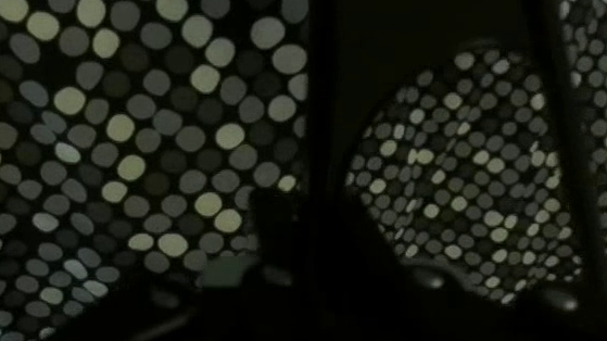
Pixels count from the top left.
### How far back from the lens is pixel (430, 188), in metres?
0.417

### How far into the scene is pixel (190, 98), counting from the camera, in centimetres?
32.6

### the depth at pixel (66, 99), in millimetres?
311

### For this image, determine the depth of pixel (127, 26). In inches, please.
11.9

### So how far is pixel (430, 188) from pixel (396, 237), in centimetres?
3.0

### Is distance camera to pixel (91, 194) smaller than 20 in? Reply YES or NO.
YES

